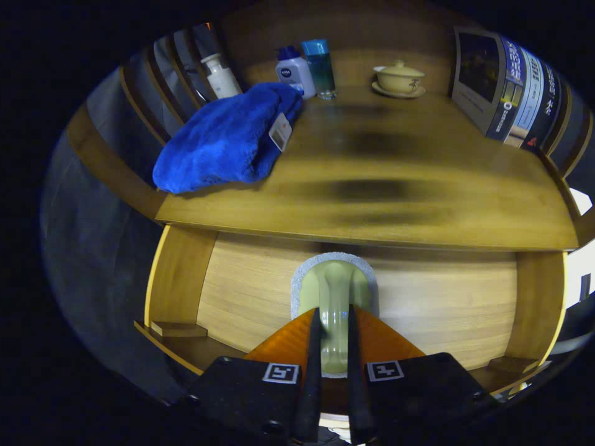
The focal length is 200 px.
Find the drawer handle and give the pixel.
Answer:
(334, 303)

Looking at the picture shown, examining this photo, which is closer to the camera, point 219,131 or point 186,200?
point 219,131

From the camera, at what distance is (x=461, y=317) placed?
169 millimetres

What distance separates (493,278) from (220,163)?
1.225 feet

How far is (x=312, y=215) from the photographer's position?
16.9 centimetres

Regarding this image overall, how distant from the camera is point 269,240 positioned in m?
0.32

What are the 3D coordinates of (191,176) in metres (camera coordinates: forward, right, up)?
(0.187, -0.113, 0.055)

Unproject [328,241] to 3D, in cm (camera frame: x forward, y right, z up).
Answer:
(16.2, 2.5, -1.7)

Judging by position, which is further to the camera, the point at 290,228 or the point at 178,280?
the point at 178,280

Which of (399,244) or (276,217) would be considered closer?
(399,244)

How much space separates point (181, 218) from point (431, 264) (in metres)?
0.33

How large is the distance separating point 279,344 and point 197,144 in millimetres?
238

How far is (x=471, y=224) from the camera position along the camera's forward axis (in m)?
0.12

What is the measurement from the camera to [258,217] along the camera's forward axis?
0.18 metres

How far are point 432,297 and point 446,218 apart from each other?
14.3 centimetres

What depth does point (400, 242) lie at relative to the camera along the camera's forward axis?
0.13 metres

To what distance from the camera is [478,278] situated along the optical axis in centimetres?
18.5

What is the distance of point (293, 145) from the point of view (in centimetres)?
22.6
